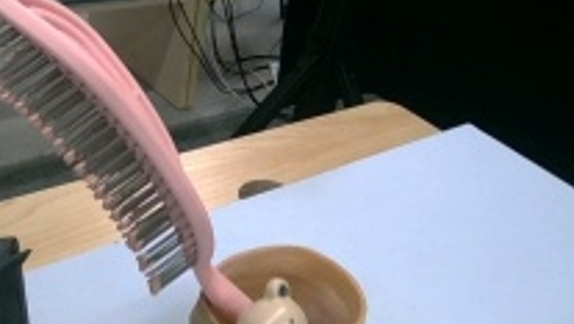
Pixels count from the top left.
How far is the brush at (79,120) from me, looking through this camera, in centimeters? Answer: Looks like 17.5 cm.
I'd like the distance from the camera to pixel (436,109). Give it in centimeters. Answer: I'd say 144.2 cm.
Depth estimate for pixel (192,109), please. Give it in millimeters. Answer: 1794 mm from the camera.
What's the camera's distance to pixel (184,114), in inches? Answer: Roughly 69.2 in from the viewpoint.
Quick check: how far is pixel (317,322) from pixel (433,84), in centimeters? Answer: 121.1 cm or so.
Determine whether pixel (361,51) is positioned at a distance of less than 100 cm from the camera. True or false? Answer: false
